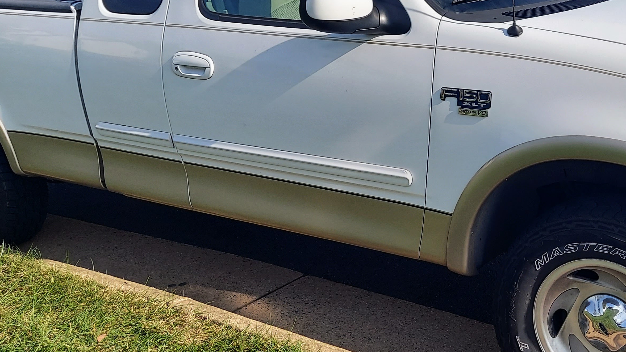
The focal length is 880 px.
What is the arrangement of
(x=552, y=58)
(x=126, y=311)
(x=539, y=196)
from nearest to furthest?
(x=552, y=58) → (x=539, y=196) → (x=126, y=311)

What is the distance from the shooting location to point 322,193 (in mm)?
3614

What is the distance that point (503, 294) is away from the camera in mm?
3106

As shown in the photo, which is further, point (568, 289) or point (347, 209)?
point (347, 209)

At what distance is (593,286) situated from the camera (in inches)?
115

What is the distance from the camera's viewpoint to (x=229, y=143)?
3839 mm

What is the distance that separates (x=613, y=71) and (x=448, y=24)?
26.2 inches

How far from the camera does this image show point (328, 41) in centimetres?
342

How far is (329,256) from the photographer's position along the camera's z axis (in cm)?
487

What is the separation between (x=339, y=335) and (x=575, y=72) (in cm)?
172

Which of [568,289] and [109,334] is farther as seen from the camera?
[109,334]

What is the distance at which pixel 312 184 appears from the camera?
363cm

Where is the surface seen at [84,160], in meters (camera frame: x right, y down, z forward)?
(-1.11, -0.08, 4.52)

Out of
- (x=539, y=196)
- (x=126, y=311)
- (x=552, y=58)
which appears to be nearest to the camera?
(x=552, y=58)

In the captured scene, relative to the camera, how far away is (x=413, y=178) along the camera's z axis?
10.7ft

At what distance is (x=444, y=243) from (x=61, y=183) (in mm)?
4055

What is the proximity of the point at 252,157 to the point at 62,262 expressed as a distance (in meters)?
1.74

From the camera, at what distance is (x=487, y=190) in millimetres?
3049

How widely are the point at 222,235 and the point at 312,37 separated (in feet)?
6.87

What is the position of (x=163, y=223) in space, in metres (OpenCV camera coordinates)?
(-0.90, 0.28, 5.61)

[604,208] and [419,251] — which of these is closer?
[604,208]

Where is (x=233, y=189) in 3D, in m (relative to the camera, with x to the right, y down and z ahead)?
(-0.34, 0.06, 3.95)

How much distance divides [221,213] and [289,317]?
572mm
